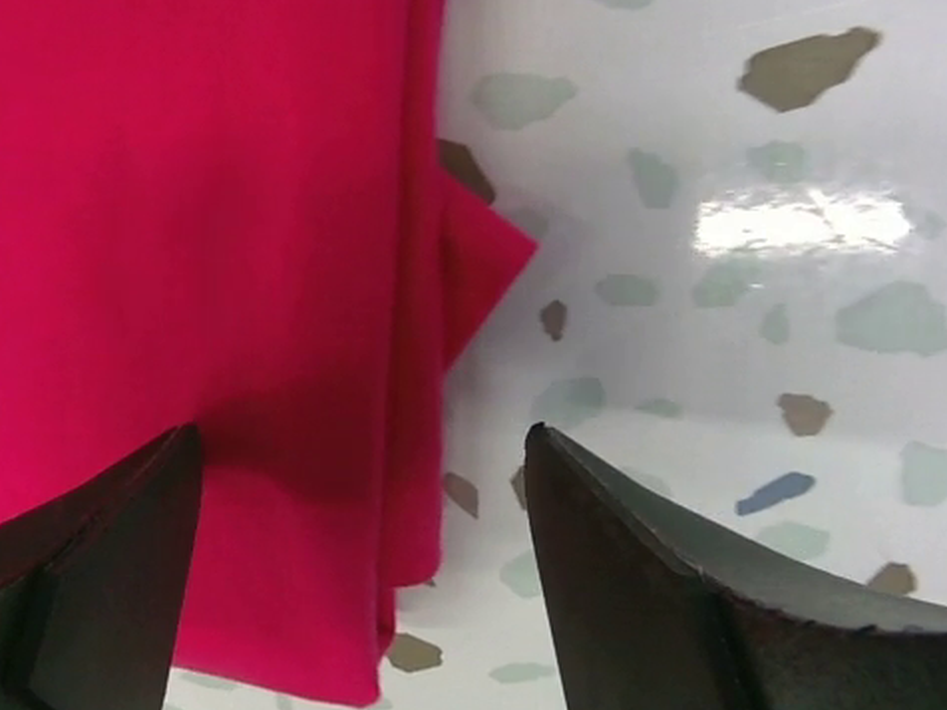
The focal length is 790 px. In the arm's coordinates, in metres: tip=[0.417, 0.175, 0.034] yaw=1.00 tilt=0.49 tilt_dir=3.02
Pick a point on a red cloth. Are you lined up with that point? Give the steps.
Red cloth: at (80, 179)
Going straight down, the gripper lands at: (360, 444)
Offset right in the picture ≈ -0.051 m
Offset up in the picture ≈ 0.048 m
Picture right, in the arm's axes = (cos(yaw), sin(yaw)) = (cos(1.00), sin(1.00)) = (0.540, 0.841)
Picture up, in the arm's axes = (-sin(yaw), cos(yaw)) = (-0.841, 0.540)
Move = offset right × picture right + offset up × picture up = -0.051 × (0.540, 0.841) + 0.048 × (-0.841, 0.540) = (-0.068, -0.017) m
Goal = tip + move = (0.417, 0.175) + (-0.068, -0.017) = (0.349, 0.158) m
Length of the move = √((-0.068)² + (-0.017)²) = 0.070 m
Lined up (within 0.02 m)? 0.070 ≥ 0.02, so no
